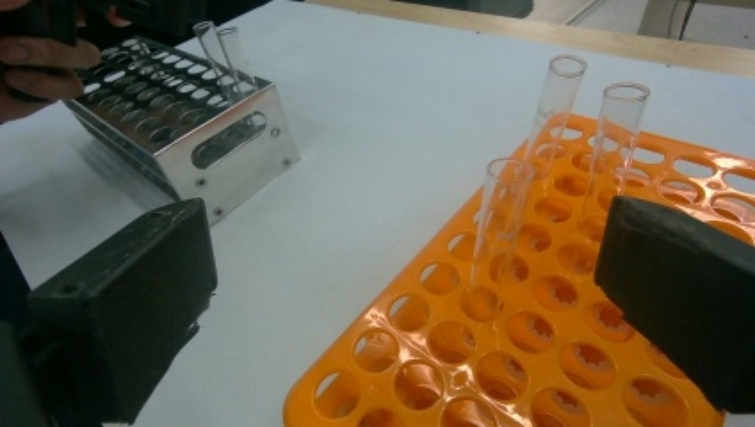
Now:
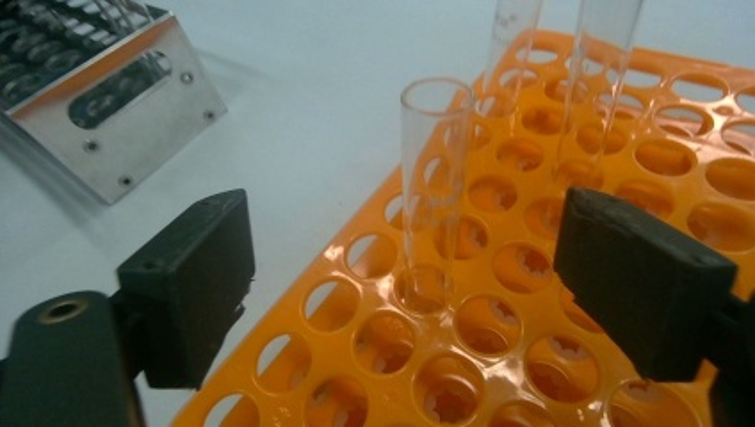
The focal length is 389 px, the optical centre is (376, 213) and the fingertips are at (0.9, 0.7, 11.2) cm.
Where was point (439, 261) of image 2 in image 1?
[493, 285]
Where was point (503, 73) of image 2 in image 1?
[539, 146]
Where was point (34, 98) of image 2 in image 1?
[172, 144]
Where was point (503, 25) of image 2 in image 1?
[543, 116]
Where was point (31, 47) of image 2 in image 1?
[167, 105]
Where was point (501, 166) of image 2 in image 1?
[538, 217]
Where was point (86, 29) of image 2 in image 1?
[203, 93]
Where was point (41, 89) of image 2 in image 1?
[178, 138]
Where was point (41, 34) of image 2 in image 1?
[171, 95]
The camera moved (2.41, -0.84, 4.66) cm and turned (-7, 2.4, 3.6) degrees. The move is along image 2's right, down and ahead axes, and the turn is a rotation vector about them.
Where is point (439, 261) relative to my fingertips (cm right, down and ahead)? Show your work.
Same point in image 1: (493, 285)
Lens distortion: small
Without the rotation = (493, 285) rotated by (7, -2.4, -3.6) degrees = (477, 229)
Parallax in x = 477 - 439 = 38 px
Pixels from centre = 477 - 376 = 101 px
Depth = (focal length * move right - pixels from centre * move ahead) / parallax = (389 * 2.41 - 101 * 4.66) / 38 = (937.49 - 470.66) / 38 = 466.83 / 38 = 12.3 cm
Right of the camera = (x - centre x) * depth / focal length = (439 - 376) * 12.3 / 389 = 2.0 cm
Down from the camera = (y - centre y) * depth / focal length = (261 - 213) * 12.3 / 389 = 1.5 cm
Offset = (right, down, depth) - fingertips = (2.0, 1.5, 12.3) - (0.9, 0.7, 11.2) = (1.1, 0.8, 1.1) cm
Would closing now pinch that exact spot? maybe
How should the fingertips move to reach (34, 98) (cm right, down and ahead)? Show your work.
Same point in image 1: (172, 144)
Lens distortion: small
Without the rotation = (172, 144) rotated by (7, -2.4, -3.6) degrees = (139, 106)
Parallax in x = 139 - 34 = 105 px
Pixels from centre = 139 - 376 = -237 px
Depth = (focal length * move right - pixels from centre * move ahead) / parallax = (389 * 2.41 - (-237) * 4.66) / 105 = (937.49 - (-1104.42)) / 105 = 2041.91 / 105 = 19.4 cm
Right of the camera ≈ -17.3 cm
Down from the camera ≈ -5.8 cm
Offset = (right, down, depth) - fingertips = (-17.3, -5.8, 19.4) - (0.9, 0.7, 11.2) = (-18.2, -6.5, 8.2) cm
Would closing now pinch that exact spot? no
